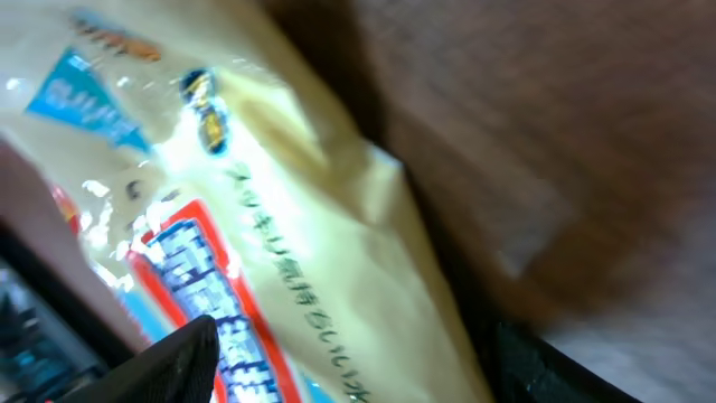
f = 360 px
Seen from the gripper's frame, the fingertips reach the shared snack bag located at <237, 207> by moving 0.025 m to the left, 0.037 m up and 0.001 m back.
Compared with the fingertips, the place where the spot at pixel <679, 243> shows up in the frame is higher.
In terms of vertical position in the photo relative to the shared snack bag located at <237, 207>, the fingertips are further down.
